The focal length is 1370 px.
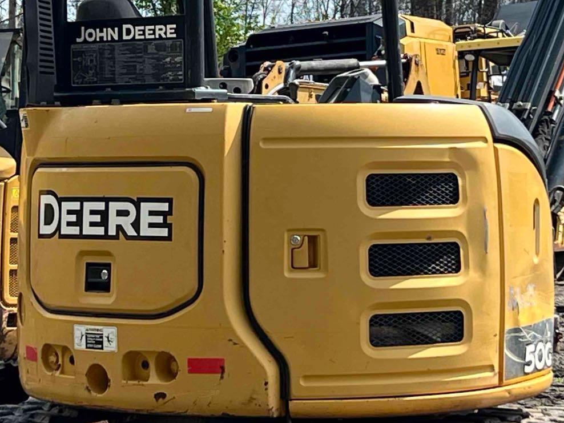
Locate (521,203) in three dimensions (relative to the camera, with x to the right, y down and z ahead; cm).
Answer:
(93, -3, 526)

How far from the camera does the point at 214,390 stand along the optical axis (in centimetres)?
485

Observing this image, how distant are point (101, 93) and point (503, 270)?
5.50 feet

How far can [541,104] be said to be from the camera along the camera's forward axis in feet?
22.1

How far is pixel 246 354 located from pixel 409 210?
782mm

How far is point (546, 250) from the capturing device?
5.47 meters

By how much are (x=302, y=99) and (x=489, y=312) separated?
7.40 feet

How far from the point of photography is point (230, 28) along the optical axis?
23.4 meters

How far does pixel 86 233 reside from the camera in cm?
506

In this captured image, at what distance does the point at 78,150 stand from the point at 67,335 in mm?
691

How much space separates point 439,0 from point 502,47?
14339mm

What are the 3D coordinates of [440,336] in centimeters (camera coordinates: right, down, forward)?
(58, 46, 499)

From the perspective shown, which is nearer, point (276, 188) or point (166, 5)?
point (276, 188)

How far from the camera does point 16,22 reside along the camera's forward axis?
10.3 meters

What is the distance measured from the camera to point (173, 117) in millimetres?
4923

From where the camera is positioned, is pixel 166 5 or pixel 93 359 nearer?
pixel 93 359

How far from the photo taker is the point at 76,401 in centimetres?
514

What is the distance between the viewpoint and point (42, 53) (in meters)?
5.29

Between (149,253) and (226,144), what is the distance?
483 millimetres

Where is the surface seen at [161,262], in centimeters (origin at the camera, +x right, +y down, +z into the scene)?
(-43, 18, 490)
